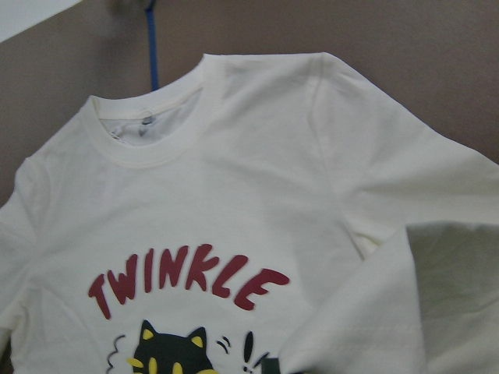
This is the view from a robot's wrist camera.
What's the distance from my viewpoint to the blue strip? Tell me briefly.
Estimated at 44.0 cm.

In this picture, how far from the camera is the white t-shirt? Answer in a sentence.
That's 36.9 cm.

